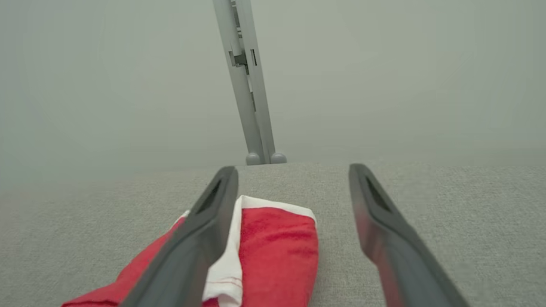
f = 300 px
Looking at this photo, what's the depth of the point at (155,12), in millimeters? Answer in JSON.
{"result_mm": 653}
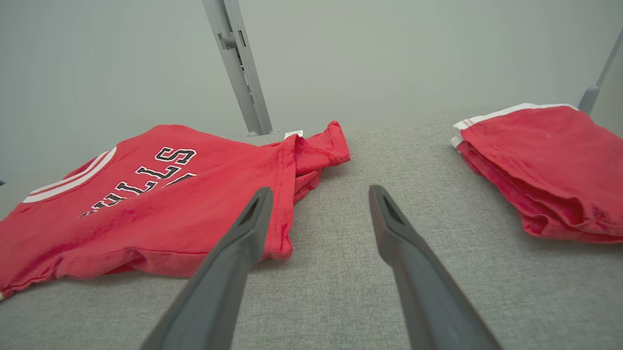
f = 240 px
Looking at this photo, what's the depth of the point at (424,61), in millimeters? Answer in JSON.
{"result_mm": 583}
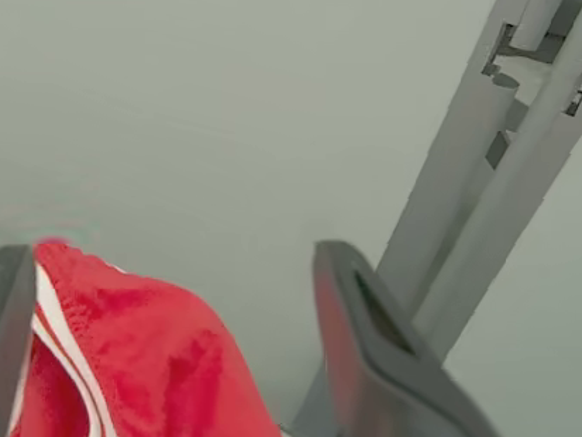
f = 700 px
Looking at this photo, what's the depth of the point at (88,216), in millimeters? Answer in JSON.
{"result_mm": 654}
